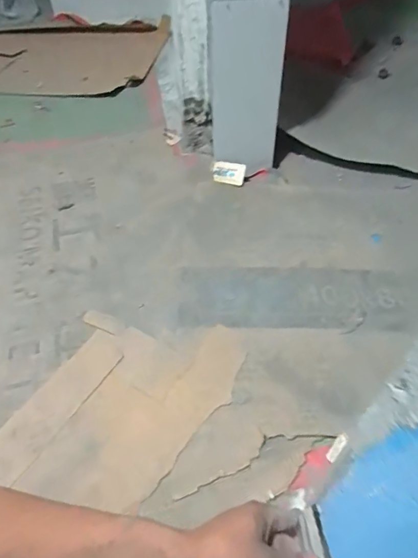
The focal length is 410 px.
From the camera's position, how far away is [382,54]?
157.0cm

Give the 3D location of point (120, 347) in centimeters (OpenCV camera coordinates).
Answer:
(-15.2, 11.7, 70.8)

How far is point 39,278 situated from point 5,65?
1.205 m

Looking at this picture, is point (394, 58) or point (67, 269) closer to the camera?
point (67, 269)

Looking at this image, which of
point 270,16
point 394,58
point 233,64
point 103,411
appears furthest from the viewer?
point 394,58

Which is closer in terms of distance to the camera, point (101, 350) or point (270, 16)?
point (101, 350)

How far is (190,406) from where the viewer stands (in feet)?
2.103

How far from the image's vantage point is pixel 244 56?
0.877 metres

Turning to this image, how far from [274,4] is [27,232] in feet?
2.314

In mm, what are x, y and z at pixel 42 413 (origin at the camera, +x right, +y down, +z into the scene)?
(-256, 206, 639)

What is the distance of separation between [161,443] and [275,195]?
603mm

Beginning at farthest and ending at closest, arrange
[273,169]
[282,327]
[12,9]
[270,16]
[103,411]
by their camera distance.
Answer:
[12,9]
[273,169]
[270,16]
[282,327]
[103,411]

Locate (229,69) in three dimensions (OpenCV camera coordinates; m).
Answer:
(0.045, -0.468, 0.905)

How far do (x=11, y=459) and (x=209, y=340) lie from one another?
1.115ft

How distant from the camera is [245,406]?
634 millimetres

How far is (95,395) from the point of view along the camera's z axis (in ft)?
2.162

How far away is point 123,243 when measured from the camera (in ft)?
2.874

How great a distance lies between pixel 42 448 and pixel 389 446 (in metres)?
0.525

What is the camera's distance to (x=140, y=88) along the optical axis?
140.8 cm

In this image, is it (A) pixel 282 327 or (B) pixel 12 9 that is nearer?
(A) pixel 282 327

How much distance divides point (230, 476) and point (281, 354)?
0.208m

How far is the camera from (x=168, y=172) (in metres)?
1.043

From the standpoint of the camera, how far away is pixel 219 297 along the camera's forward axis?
2.514 ft
